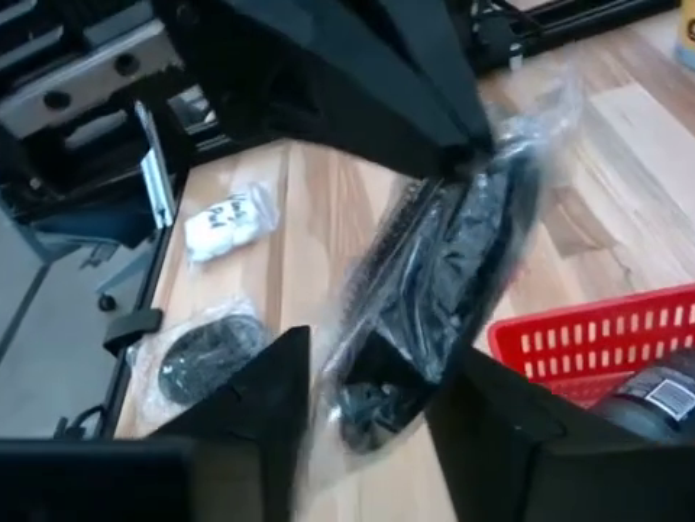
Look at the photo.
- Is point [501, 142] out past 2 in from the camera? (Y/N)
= Y
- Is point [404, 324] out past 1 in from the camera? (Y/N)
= Y
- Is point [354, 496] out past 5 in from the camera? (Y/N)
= Y
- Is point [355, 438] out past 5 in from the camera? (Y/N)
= N
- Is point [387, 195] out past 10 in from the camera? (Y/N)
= Y
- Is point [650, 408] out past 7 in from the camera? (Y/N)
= Y
